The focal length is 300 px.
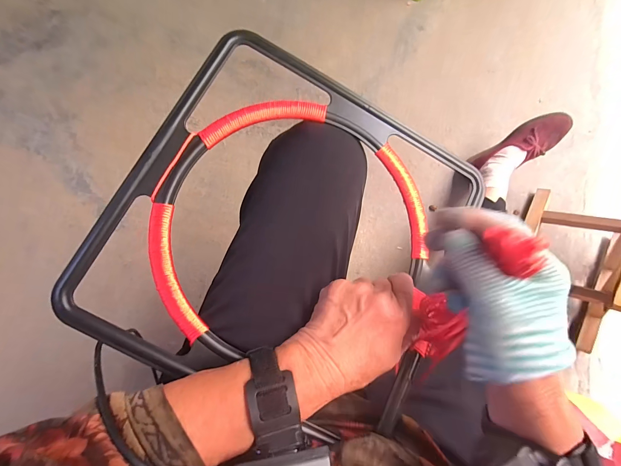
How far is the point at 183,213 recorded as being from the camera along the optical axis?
0.759 meters

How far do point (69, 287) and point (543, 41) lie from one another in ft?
4.165

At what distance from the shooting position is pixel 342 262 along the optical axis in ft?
1.054

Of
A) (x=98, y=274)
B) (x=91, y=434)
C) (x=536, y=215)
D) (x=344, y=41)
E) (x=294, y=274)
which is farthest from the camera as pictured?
(x=344, y=41)

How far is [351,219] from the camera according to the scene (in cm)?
31.4

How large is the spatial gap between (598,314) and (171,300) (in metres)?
0.970

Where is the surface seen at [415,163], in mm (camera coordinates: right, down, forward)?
(286, -187, 817)

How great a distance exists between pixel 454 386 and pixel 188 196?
2.259 feet

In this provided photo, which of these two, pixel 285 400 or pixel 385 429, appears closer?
pixel 285 400

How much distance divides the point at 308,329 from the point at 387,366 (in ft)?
0.240

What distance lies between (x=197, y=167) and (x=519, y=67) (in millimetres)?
965

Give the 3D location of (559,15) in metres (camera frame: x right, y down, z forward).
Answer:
(0.763, -0.665, 0.930)

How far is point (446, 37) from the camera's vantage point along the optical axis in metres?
0.894

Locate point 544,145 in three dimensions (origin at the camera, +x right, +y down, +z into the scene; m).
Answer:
(0.546, -0.203, 0.707)

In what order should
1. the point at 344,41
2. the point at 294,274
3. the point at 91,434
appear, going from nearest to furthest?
the point at 91,434
the point at 294,274
the point at 344,41

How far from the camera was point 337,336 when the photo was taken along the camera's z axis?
244 millimetres

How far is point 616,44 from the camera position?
0.933 metres

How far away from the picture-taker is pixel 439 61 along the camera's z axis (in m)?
0.872

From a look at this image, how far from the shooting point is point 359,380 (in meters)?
0.245

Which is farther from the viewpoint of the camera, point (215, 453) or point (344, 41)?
point (344, 41)

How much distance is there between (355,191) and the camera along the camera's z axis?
12.32 inches

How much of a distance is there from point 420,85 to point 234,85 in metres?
0.522

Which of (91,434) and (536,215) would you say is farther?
(536,215)
